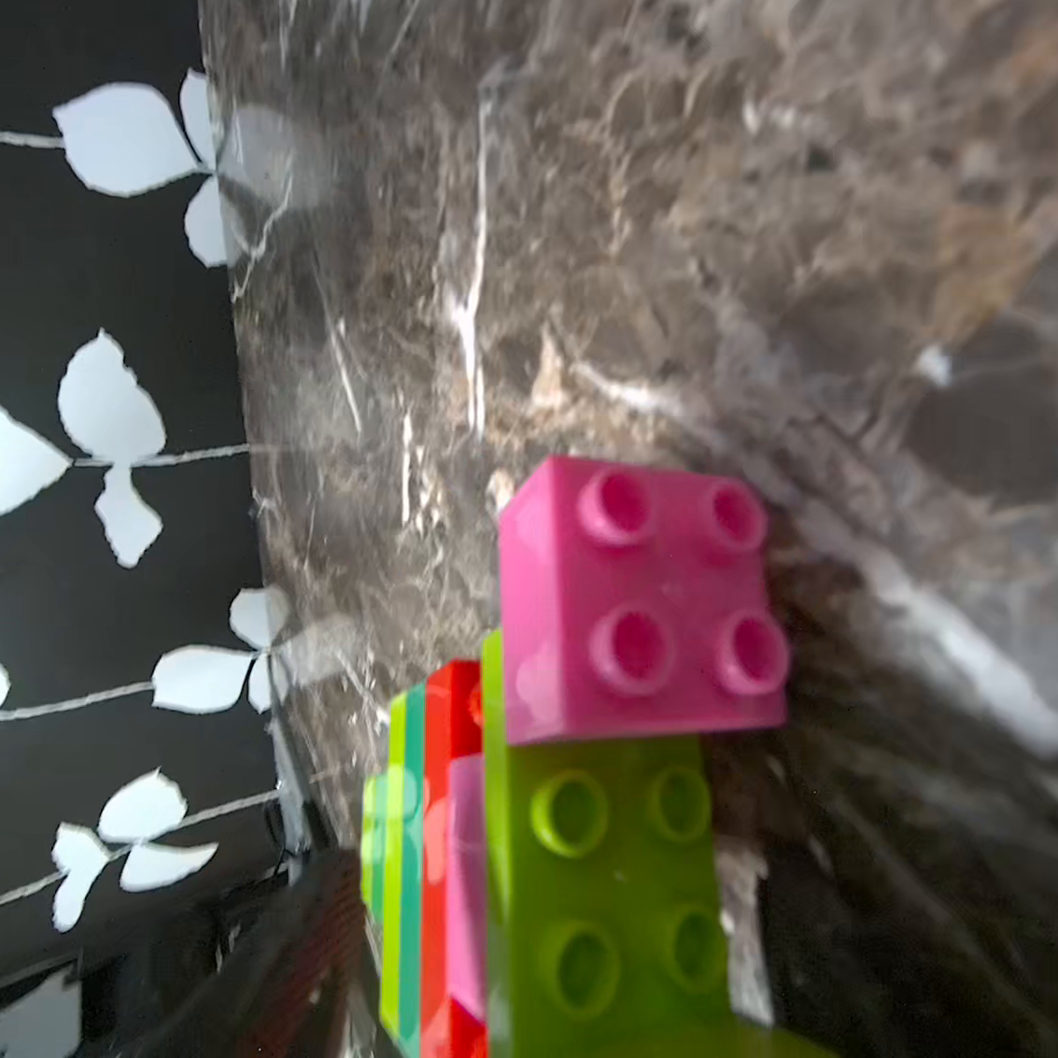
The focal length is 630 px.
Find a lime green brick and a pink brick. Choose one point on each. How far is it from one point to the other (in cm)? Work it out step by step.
Lime green brick: pixel (603, 888), depth ≈ 8.1 cm
Pink brick: pixel (647, 643), depth ≈ 7.3 cm
Gap in the image plane ≈ 3.1 cm
Depth gap = 8.1 − 7.3 = 0.8 cm
Total distance = √(gap in the image plane² + depth gap²) = √(3.1² + 0.8²) = 3.2 cm
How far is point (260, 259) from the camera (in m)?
0.396
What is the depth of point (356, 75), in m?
0.206
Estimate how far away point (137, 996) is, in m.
0.379
